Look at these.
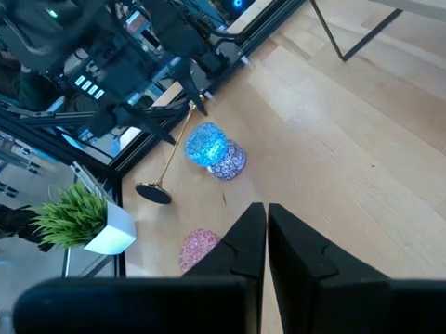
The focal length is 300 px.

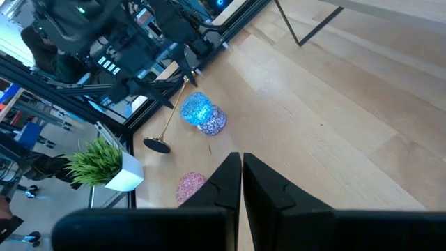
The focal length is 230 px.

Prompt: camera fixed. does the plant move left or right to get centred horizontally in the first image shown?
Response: right

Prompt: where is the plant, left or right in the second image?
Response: left

